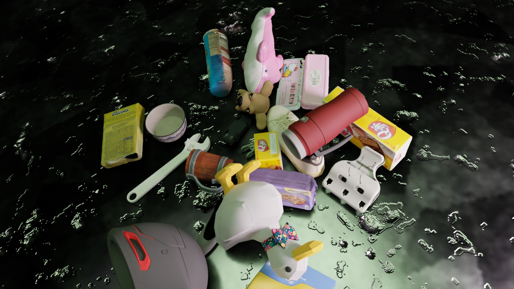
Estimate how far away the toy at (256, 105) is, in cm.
102.9
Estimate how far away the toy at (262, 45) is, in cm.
110.7
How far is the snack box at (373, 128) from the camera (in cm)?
94.6
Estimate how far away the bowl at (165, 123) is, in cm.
105.7
